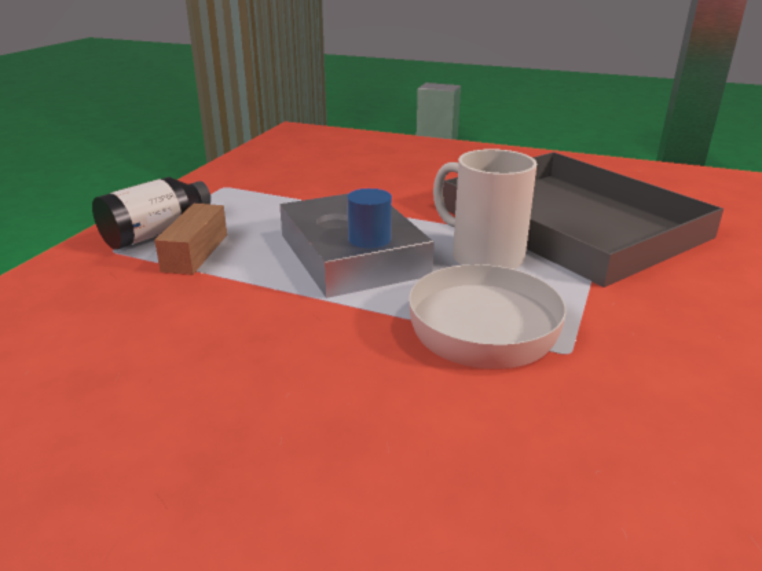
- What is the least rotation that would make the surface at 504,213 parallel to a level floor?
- 90 deg.
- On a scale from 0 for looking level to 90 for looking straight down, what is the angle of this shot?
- 29 deg.
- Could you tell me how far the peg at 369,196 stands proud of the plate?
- 43 mm.
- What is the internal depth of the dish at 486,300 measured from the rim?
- 20 mm.
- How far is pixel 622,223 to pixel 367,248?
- 323 mm.
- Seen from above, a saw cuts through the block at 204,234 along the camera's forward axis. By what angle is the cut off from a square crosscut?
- 81 deg.
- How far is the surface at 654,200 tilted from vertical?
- 0 deg.
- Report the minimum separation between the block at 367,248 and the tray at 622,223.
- 90 mm.
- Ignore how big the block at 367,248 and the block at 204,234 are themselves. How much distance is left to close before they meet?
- 60 mm.
